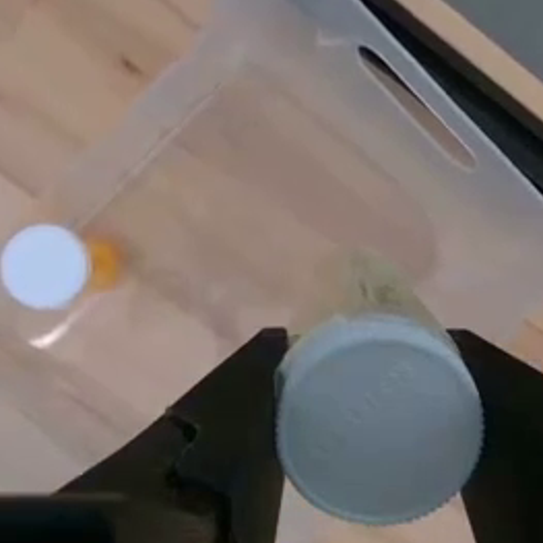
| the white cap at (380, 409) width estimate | 0.025 metres. |
